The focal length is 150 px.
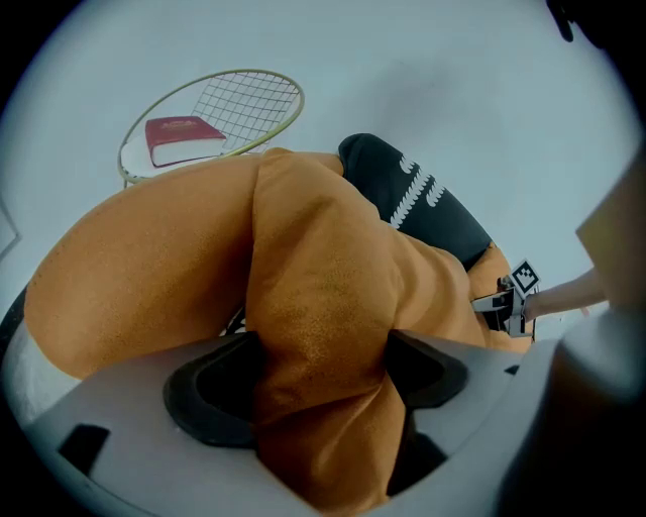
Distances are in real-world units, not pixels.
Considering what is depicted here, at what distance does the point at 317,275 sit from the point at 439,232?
0.537m

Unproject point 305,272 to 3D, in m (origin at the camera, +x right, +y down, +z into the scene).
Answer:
(-0.012, 0.011, 0.098)

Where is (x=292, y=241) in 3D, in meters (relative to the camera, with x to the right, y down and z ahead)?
(-0.022, -0.009, 0.104)

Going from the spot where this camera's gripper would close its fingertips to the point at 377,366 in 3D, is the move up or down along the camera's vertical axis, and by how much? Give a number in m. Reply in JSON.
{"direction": "down", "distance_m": 0.023}

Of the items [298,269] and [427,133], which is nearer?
[298,269]

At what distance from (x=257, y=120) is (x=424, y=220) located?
668 mm

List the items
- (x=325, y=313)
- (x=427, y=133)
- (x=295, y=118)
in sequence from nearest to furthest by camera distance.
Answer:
1. (x=325, y=313)
2. (x=295, y=118)
3. (x=427, y=133)

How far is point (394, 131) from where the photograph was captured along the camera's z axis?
15.13 inches

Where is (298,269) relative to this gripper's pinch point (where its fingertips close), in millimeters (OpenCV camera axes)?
(-25, -44, -11)

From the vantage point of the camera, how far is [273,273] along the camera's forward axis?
0.101 metres

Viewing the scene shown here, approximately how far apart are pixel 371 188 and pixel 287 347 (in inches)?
18.34

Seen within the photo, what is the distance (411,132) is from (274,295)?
585 mm

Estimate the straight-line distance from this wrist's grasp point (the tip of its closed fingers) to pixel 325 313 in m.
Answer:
0.029

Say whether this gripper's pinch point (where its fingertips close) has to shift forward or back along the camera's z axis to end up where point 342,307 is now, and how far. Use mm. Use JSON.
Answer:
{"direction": "back", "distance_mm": 19}

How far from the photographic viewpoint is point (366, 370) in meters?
0.086

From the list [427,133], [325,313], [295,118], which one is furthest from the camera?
[427,133]

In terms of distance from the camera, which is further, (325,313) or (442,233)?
(442,233)

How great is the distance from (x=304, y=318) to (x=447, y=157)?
0.626 m

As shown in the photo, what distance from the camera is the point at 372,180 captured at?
42.4 cm

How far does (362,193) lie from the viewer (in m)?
0.440

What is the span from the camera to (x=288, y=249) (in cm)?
10.3

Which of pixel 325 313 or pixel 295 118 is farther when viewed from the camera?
pixel 295 118

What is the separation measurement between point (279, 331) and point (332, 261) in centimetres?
5.7

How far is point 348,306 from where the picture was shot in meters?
0.091

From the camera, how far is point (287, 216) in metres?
0.105

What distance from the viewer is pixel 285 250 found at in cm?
10.3

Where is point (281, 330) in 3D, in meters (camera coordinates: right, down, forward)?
(-0.027, 0.047, 0.088)
